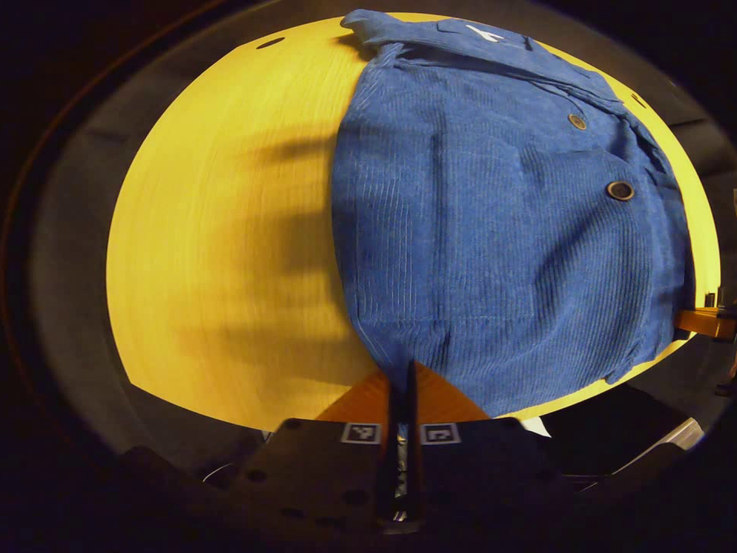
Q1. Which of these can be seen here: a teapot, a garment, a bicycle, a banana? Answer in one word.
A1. Garment

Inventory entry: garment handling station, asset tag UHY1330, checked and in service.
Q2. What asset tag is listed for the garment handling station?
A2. The asset tag listed is UHY1330.

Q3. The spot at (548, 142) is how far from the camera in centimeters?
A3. 13 centimetres

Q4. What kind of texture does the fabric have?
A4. Fine ribbed lines

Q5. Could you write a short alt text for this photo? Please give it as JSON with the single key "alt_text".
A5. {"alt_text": "A gripper at the edge of a yellow table with a blue corduroy garment spread across it"}

